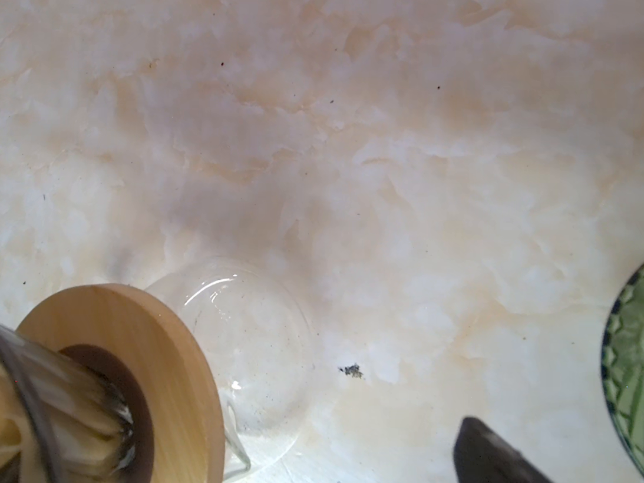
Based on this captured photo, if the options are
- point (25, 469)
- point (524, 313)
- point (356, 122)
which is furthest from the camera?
point (356, 122)

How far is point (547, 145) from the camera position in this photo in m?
0.218

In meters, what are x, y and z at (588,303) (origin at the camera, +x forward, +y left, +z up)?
(0.213, -0.124, -0.027)

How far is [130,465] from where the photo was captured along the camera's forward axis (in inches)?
5.00

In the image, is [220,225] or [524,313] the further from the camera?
[220,225]

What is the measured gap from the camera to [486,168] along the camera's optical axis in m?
0.224

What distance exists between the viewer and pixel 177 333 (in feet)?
0.424

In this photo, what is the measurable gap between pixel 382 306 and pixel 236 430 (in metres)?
0.118

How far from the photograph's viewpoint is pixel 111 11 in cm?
28.6

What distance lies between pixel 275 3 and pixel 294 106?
0.069 meters

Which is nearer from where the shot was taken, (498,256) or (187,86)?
(498,256)

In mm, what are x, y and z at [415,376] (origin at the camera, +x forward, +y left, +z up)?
(228, -48, -67)

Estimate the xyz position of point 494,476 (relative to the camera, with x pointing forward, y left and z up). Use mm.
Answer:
(89, -33, -44)

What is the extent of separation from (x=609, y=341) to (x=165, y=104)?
27.0cm

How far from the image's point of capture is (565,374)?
0.214 meters

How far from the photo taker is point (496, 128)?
22.3 centimetres

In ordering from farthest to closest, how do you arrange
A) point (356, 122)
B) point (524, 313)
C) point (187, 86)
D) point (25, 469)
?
point (187, 86)
point (356, 122)
point (524, 313)
point (25, 469)

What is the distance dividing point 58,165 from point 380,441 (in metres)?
0.300

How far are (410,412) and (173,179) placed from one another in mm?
201

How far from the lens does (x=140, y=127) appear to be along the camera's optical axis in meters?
0.275

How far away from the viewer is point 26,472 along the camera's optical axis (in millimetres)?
73

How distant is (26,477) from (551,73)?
25.9cm

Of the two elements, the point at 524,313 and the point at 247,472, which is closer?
the point at 524,313
